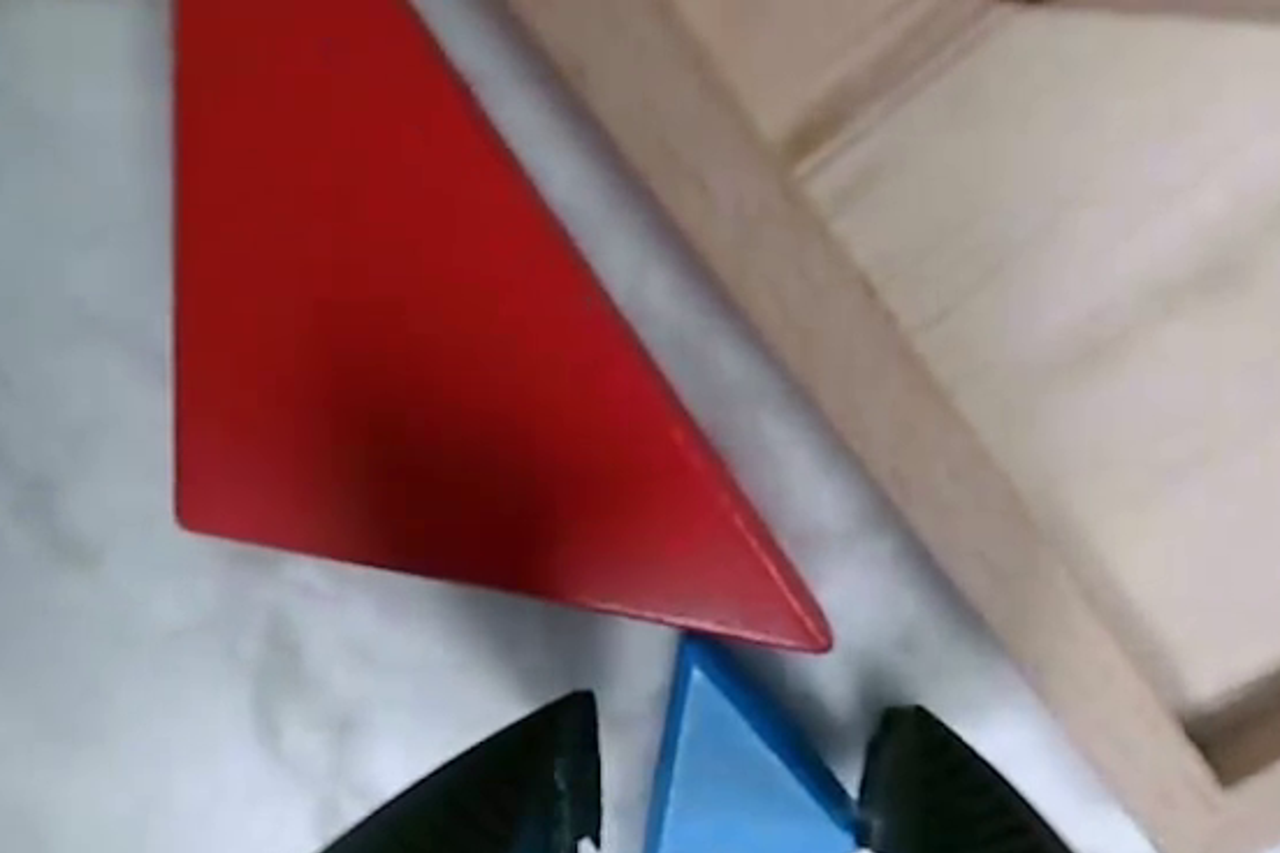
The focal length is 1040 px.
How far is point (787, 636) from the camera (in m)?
0.108
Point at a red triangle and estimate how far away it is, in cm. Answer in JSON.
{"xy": [413, 388], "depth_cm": 9.9}
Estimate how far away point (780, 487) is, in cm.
10.7
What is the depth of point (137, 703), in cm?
12.4
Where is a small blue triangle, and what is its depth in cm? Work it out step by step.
Location: (750, 812)
Opposite edges: (651, 797), (853, 827)
Apparent size = sqrt((853 - 651)**2 + (827 - 797)**2) = 204 px
Real size ~ 2.3 cm
Depth = focal length * real size / apparent size = 1040 * 2.3 / 204 = 11.7 cm
